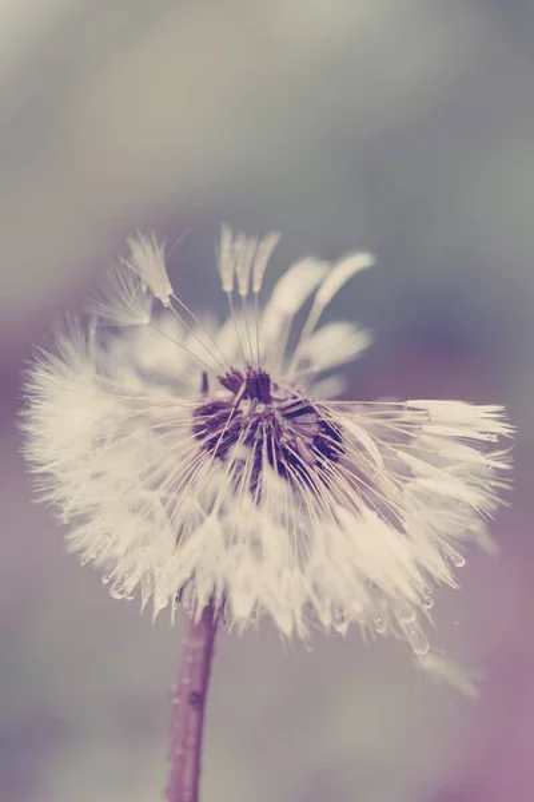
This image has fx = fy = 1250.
> How far is the dandelion stem from me, looking through this camera?
A. 4.1 inches B. 8.6 inches C. 17.9 inches
A
> How far into the scene is the dark center of seed head, counting from the camera?
A. 4.3 inches B. 7.3 inches
A
> Can you estimate how long the dark center of seed head is?
A. 1.0 inches B. 4.2 inches C. 2.1 inches D. 0.5 inches
D
